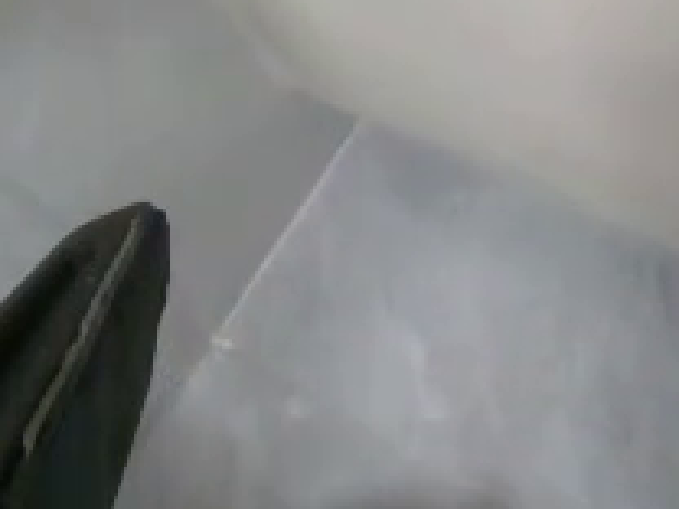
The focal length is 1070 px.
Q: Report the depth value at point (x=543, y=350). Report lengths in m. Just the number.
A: 0.83
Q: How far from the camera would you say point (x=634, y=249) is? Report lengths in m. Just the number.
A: 0.84
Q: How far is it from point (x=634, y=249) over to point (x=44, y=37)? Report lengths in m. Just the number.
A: 0.46
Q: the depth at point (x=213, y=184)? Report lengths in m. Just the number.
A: 0.94
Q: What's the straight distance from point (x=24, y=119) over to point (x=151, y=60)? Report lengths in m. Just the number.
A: 0.11
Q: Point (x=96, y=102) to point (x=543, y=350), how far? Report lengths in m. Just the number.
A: 0.38
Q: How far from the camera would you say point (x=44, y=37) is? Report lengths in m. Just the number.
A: 0.76
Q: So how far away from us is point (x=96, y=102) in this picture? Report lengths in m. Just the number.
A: 0.82
